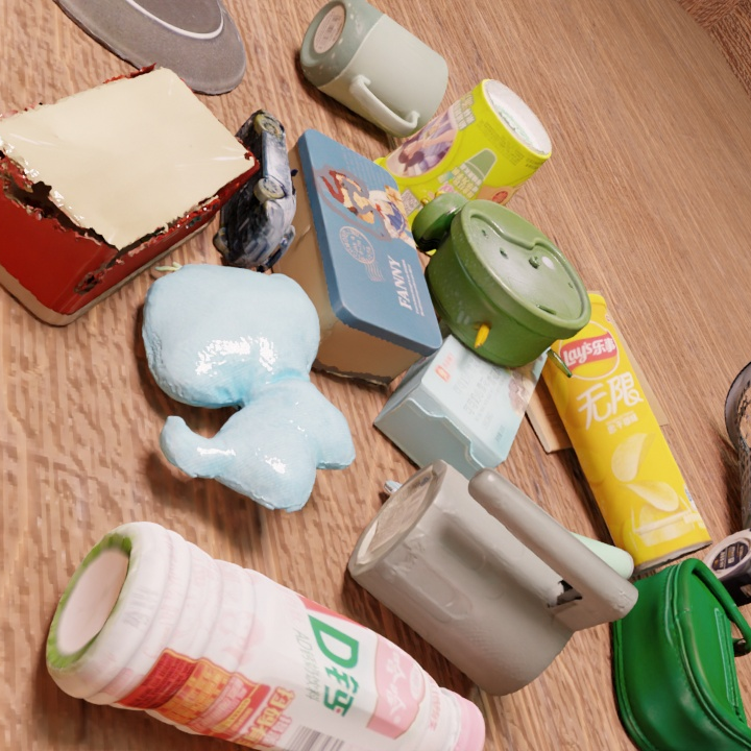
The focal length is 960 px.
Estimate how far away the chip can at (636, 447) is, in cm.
74.2
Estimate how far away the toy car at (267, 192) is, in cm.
60.7
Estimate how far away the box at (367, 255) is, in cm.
62.8
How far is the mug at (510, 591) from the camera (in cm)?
50.1
